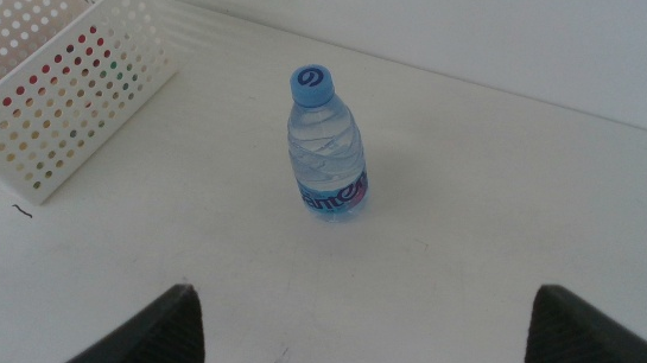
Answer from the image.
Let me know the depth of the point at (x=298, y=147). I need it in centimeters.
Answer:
Roughly 44.4 cm from the viewpoint.
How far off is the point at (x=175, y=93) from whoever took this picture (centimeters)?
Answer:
Depth: 65.5 cm.
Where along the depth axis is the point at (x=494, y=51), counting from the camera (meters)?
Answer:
It's 0.576 m away.
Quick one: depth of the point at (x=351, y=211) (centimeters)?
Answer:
About 52.0 cm from the camera.
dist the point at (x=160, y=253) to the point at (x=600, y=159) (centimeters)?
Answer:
approx 44.8 cm
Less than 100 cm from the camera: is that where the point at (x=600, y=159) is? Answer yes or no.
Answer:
yes
